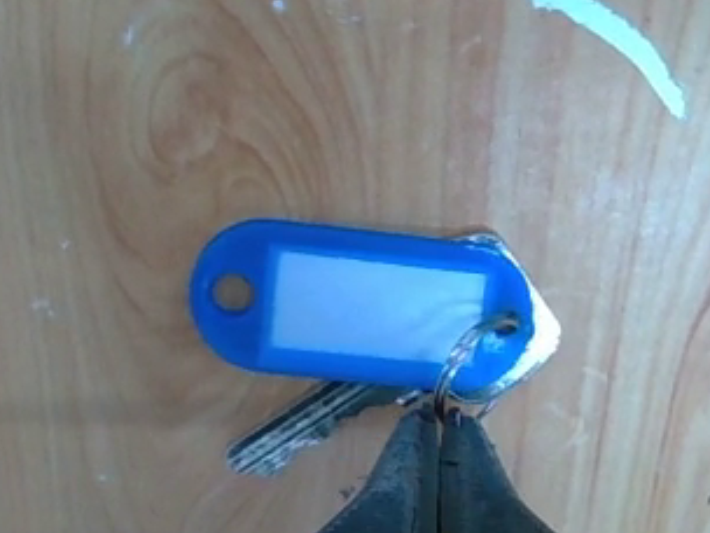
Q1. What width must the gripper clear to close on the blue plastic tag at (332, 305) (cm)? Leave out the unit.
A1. 2

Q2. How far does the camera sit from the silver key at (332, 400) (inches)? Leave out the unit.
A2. 6

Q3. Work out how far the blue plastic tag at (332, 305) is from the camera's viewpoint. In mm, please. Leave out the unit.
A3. 141

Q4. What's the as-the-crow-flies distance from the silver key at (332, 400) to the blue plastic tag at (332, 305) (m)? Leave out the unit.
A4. 0.02

